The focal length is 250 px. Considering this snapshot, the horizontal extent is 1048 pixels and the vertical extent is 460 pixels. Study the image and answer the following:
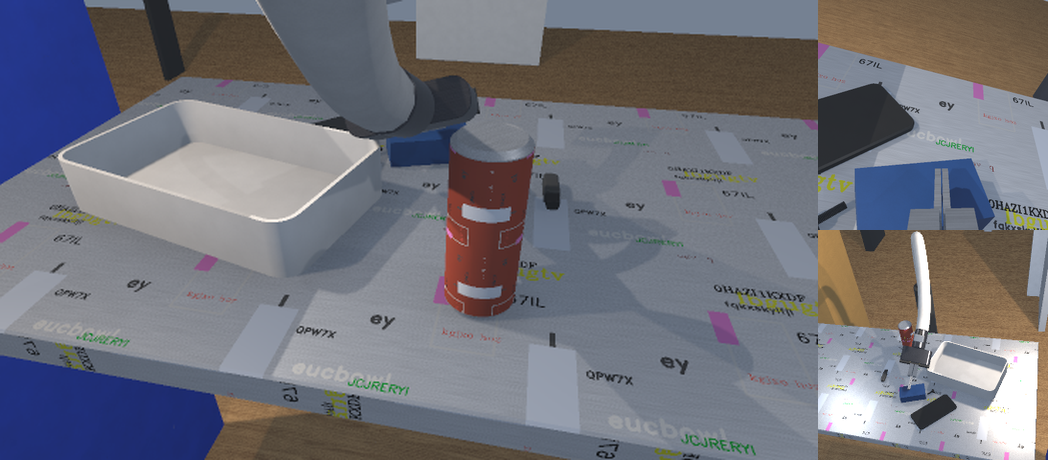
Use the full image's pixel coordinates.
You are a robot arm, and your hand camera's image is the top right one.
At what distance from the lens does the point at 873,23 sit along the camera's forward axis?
91.90 inches

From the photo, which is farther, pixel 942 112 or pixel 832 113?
pixel 942 112

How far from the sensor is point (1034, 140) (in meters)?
0.281

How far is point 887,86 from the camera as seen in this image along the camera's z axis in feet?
0.952

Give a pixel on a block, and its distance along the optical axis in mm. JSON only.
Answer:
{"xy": [906, 192], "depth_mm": 170}

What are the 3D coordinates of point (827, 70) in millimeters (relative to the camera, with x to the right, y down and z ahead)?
(-117, -49, 286)

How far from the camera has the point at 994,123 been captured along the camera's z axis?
0.286 meters

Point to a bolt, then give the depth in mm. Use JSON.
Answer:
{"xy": [821, 218], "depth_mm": 166}

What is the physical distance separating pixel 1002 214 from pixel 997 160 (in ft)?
0.189

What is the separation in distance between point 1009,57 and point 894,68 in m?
2.367

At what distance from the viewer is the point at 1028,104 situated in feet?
1.079

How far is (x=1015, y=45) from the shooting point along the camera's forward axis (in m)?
2.719

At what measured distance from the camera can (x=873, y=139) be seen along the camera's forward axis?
223 millimetres

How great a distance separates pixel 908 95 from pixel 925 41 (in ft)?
7.030

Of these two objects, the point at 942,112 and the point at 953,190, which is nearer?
the point at 953,190

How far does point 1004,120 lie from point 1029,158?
55mm

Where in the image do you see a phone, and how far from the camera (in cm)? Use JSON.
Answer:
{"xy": [829, 133], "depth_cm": 21.6}

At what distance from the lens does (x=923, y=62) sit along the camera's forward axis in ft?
6.812

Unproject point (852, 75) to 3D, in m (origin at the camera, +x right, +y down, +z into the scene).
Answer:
(-0.091, -0.045, 0.291)
